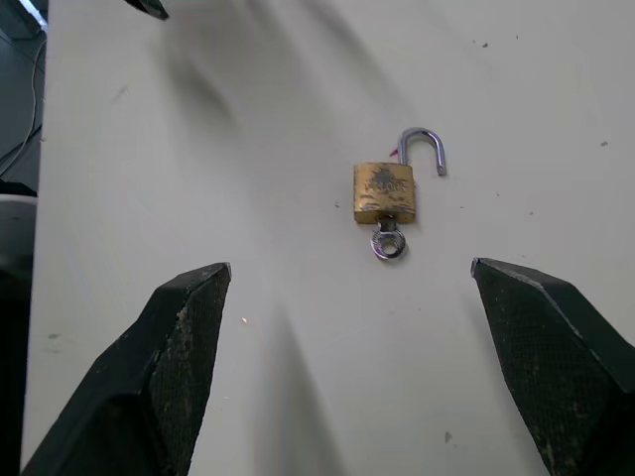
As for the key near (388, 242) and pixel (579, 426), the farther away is the key near (388, 242).
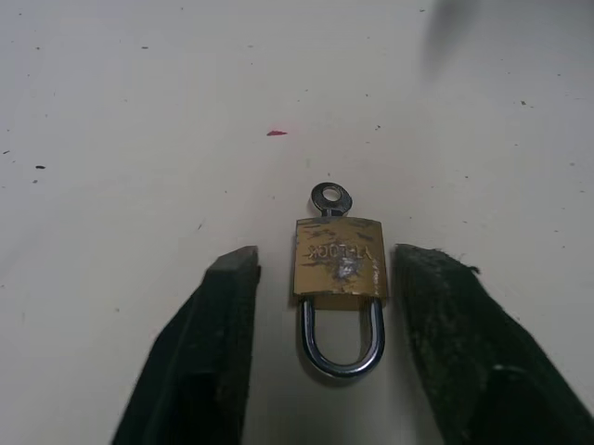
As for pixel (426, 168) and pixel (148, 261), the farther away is pixel (426, 168).
